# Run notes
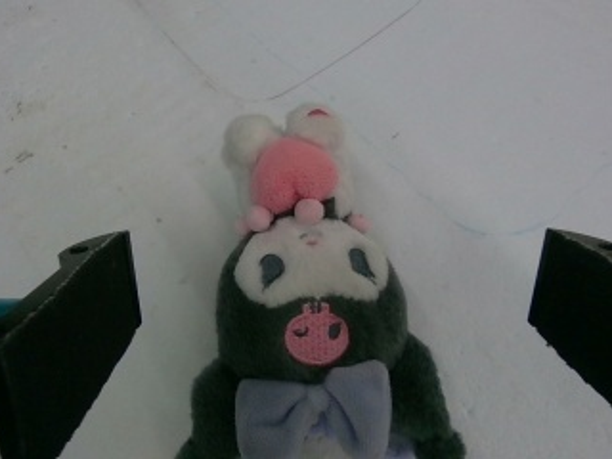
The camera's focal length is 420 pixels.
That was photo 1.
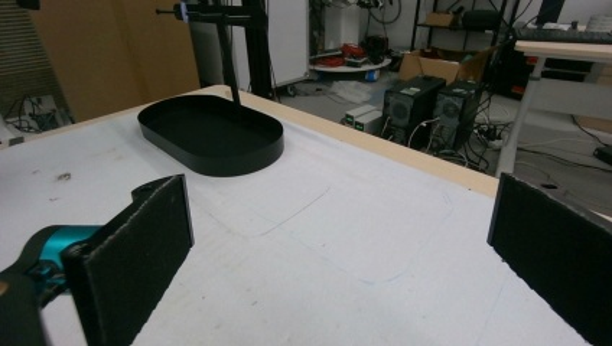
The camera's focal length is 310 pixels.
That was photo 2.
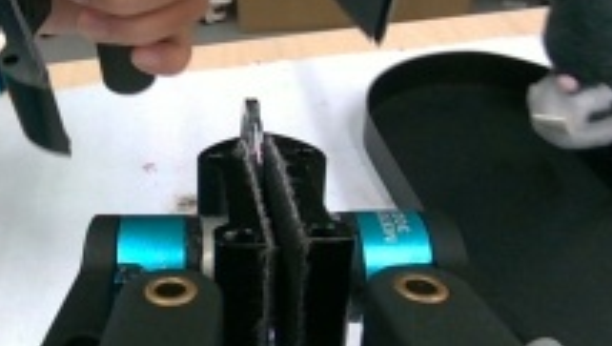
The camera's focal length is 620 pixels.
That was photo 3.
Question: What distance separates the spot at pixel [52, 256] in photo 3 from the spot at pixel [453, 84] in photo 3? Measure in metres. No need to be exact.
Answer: 0.33 meters

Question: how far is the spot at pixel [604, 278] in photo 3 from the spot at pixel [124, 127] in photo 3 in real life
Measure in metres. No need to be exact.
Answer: 0.33 meters

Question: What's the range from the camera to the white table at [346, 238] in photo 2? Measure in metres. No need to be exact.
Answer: 0.32 meters

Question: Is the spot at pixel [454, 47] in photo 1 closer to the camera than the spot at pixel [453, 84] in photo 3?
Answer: yes

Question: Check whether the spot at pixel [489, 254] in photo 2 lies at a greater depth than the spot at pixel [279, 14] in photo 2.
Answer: no

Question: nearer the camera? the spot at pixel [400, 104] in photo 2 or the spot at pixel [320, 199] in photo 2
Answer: the spot at pixel [320, 199] in photo 2

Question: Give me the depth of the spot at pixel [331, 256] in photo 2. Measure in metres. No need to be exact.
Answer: 0.30 meters

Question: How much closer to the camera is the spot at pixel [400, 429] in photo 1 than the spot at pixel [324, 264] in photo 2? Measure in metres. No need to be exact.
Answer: 0.16 meters

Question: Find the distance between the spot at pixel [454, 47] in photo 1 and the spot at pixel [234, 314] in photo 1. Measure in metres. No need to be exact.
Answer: 0.19 meters

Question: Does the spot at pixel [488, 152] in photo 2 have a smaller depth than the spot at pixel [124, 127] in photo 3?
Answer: no

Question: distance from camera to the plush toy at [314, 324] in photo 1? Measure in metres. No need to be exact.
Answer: 0.12 meters

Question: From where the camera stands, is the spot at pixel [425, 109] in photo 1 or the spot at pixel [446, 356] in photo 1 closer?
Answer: the spot at pixel [446, 356] in photo 1

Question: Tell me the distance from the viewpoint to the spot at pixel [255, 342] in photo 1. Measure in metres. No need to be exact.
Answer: 0.12 meters

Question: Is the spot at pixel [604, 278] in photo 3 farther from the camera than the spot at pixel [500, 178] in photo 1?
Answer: yes

